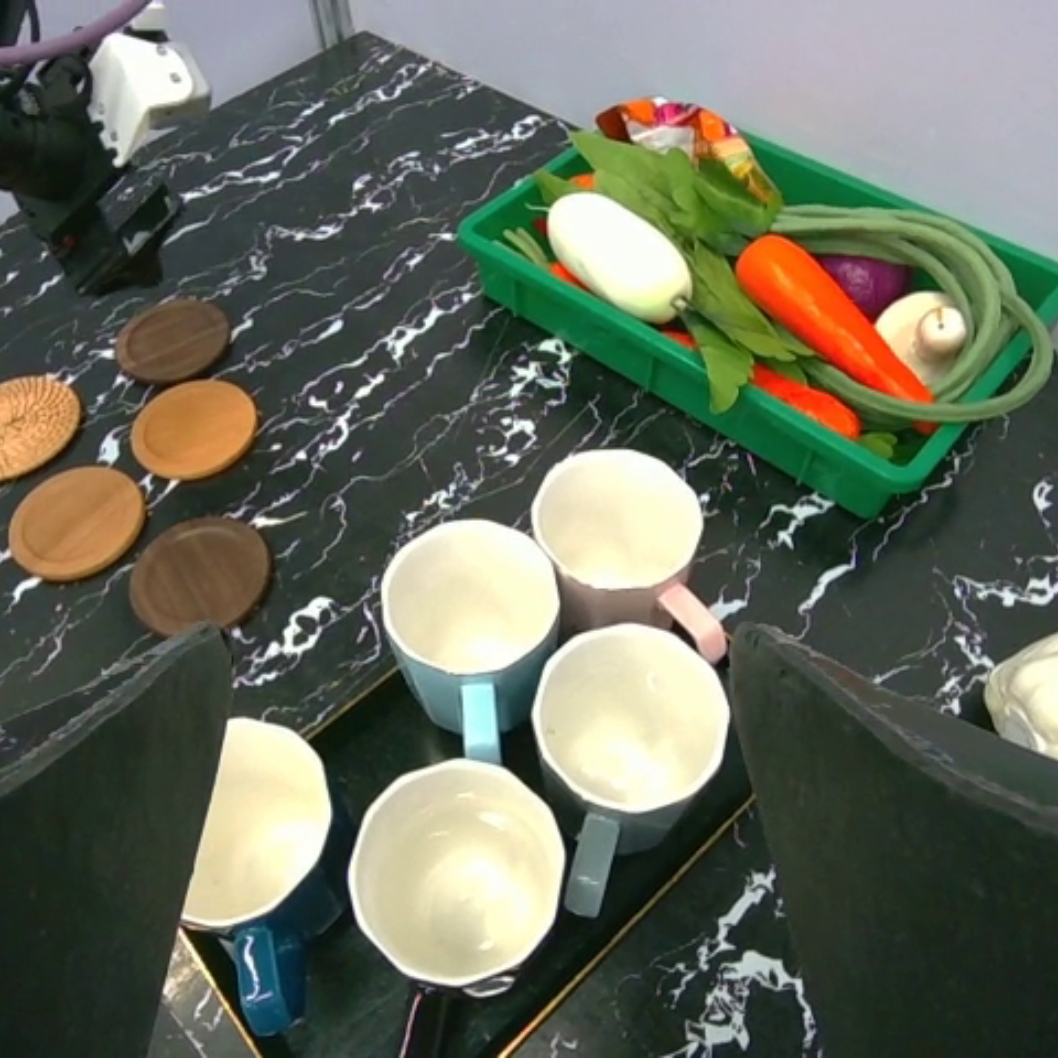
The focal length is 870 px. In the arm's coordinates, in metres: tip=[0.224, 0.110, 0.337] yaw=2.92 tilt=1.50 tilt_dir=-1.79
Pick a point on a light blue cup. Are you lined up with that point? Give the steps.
Light blue cup: pixel (468, 602)
Going straight down, the gripper lands at: (515, 934)
Gap right in the picture ≈ -0.019 m
Gap up in the picture ≈ 0.155 m
Picture right, in the arm's axes = (cos(yaw), sin(yaw)) = (cos(2.92), sin(2.92)) = (-0.976, 0.220)
Picture up, in the arm's axes = (-sin(yaw), cos(yaw)) = (-0.220, -0.976)
Move = gap right × picture right + gap up × picture up = -0.019 × (-0.976, 0.220) + 0.155 × (-0.220, -0.976) = (-0.016, -0.155) m
Target = tip + move = (0.224, 0.110) + (-0.016, -0.155) = (0.208, -0.045) m
Length of the move = √((-0.016)² + (-0.155)²) = 0.156 m
Lined up (within 0.02 m)? 0.156 ≥ 0.02, so no
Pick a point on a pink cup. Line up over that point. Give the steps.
Pink cup: pixel (618, 532)
Going straight down, the gripper lands at: (515, 934)
Gap right in the picture ≈ 0.057 m
Gap up in the picture ≈ 0.192 m
Picture right, in the arm's axes = (cos(yaw), sin(yaw)) = (cos(2.92), sin(2.92)) = (-0.976, 0.220)
Picture up, in the arm's axes = (-sin(yaw), cos(yaw)) = (-0.220, -0.976)
Move = gap right × picture right + gap up × picture up = 0.057 × (-0.976, 0.220) + 0.192 × (-0.220, -0.976) = (-0.098, -0.175) m
Target = tip + move = (0.224, 0.110) + (-0.098, -0.175) = (0.126, -0.065) m
Length of the move = √((-0.098)² + (-0.175)²) = 0.201 m
Lined up before the move (within 0.02 m)? 0.201 ≥ 0.02, so no
